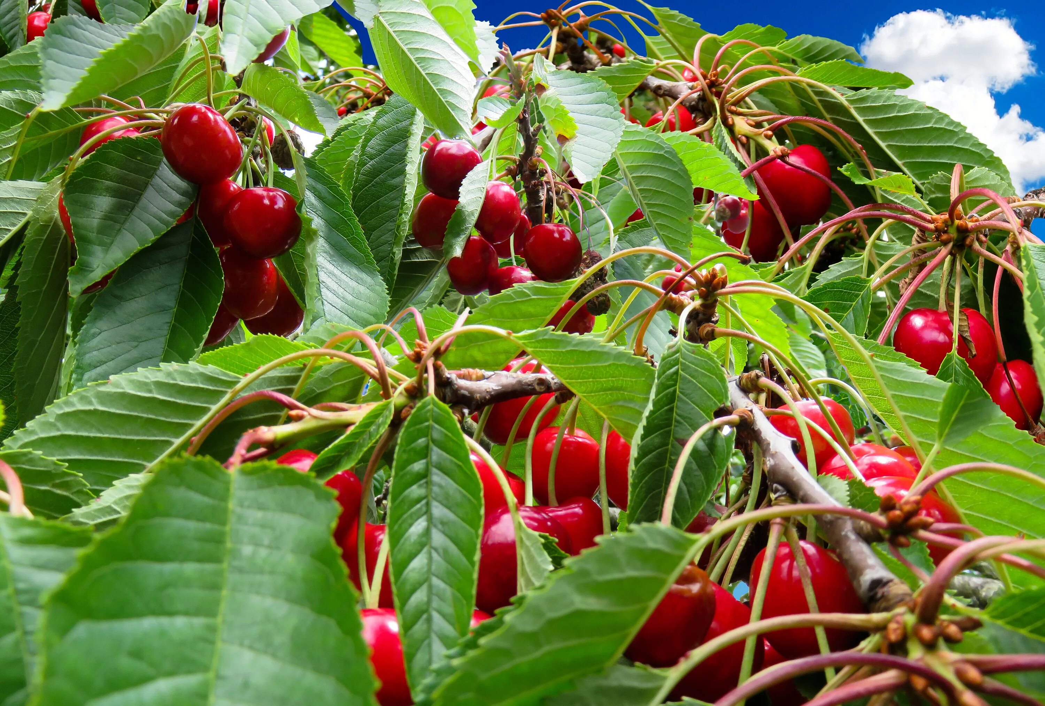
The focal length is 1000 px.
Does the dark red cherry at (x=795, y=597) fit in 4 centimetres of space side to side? yep
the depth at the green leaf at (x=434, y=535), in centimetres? 20.0
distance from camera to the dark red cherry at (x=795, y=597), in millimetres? 216
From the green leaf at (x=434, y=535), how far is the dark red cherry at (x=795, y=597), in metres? 0.080
